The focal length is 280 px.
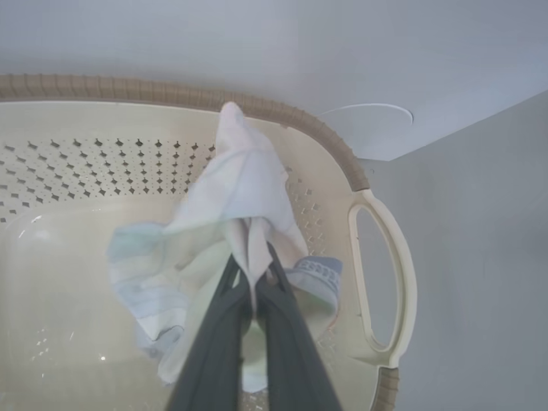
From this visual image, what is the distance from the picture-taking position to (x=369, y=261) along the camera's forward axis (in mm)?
339

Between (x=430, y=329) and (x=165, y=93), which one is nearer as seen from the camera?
(x=165, y=93)

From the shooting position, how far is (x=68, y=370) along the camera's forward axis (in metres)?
0.209

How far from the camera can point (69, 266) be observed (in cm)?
21.3

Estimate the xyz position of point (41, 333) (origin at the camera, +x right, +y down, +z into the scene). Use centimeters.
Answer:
(-18.3, 10.1, 20.5)

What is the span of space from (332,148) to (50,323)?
0.829 ft

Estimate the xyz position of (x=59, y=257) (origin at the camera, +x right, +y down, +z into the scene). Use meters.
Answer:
(-0.171, 0.042, 0.210)

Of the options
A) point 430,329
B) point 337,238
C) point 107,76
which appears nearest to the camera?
point 107,76

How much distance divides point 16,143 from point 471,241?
52.7 centimetres

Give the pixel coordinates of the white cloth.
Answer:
(244, 170)

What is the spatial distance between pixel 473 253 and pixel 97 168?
1.596 ft

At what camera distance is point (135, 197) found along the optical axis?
0.226 meters

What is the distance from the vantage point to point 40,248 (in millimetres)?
204

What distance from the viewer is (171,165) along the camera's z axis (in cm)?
20.0

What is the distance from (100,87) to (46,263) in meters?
0.157

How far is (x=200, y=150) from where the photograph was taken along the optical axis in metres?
0.191

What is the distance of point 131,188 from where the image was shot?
8.50 inches
